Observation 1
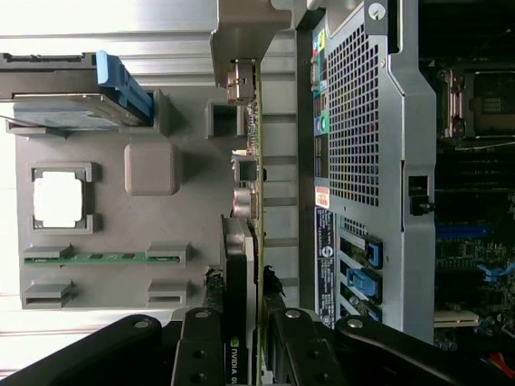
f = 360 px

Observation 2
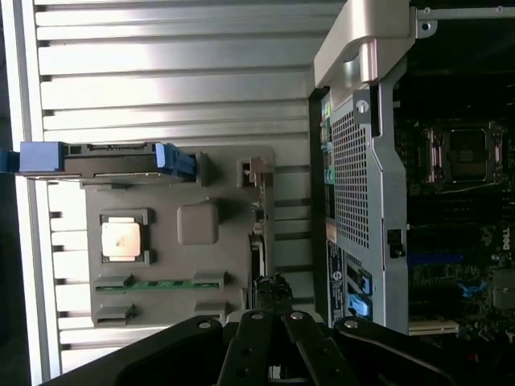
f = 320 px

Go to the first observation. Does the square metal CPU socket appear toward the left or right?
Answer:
left
